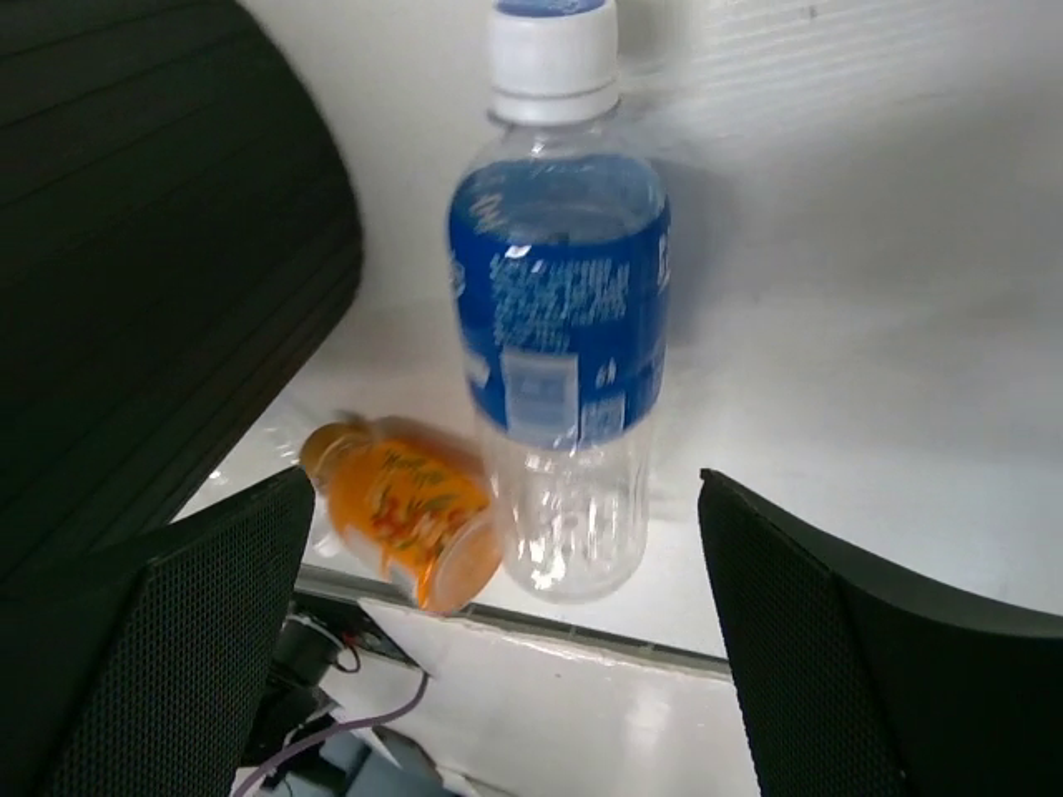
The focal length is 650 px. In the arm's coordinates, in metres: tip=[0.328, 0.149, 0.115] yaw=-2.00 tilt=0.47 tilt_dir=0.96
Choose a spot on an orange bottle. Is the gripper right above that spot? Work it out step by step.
Orange bottle: pixel (407, 505)
Spot straight below the gripper: (569, 383)
Gap right in the picture ≈ -0.084 m
Gap up in the picture ≈ -0.131 m
Picture right, in the arm's axes = (cos(yaw), sin(yaw)) = (cos(-2.00), sin(-2.00)) = (-0.416, -0.909)
Picture up, in the arm's axes = (-sin(yaw), cos(yaw)) = (0.909, -0.416)
Move = gap right × picture right + gap up × picture up = -0.084 × (-0.416, -0.909) + (-0.131) × (0.909, -0.416) = (-0.084, 0.131) m
Target = tip + move = (0.328, 0.149) + (-0.084, 0.131) = (0.244, 0.280) m
Length of the move = √((-0.084)² + 0.131²) = 0.156 m
Lined up (within 0.02 m)? 0.156 ≥ 0.02, so no
